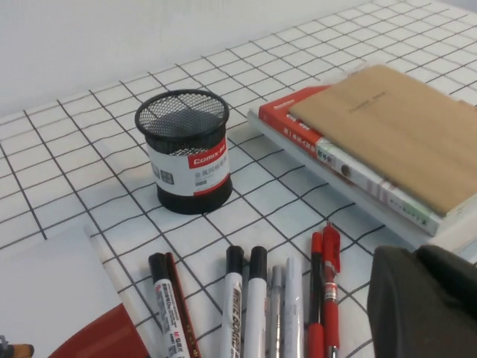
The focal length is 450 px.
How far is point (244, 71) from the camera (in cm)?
69.6
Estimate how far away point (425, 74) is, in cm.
65.2
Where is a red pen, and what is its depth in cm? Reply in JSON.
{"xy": [330, 233], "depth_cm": 42.4}
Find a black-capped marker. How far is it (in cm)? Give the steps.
Location: (173, 330)
Endpoints: (159, 309), (177, 304)
Apparent span = √((177 - 159)² + (309 - 304)²) = 19 px
Physical span ≈ 1.5 cm
Depth = focal length · physical span / apparent span = 450 · 1.5 / 19 = 35.5 cm
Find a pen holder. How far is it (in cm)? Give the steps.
Location: (181, 123)
Endpoints: (180, 90), (186, 213)
Apparent span = √((186 - 180)² + (213 - 90)²) = 123 px
Physical span ≈ 12.6 cm
Depth = focal length · physical span / apparent span = 450 · 12.6 / 123 = 46.1 cm
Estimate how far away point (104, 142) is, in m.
0.576
